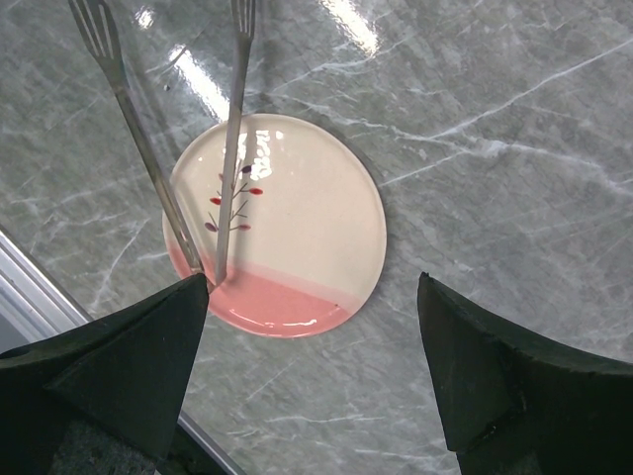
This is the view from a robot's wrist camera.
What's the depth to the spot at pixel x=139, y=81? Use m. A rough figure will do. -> 0.35
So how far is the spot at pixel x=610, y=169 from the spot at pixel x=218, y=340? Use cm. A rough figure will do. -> 39
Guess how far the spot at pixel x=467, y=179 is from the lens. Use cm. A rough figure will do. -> 32
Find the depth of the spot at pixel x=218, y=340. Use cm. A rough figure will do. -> 41
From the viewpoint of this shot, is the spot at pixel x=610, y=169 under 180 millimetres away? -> No
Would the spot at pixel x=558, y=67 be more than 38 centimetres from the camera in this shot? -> No
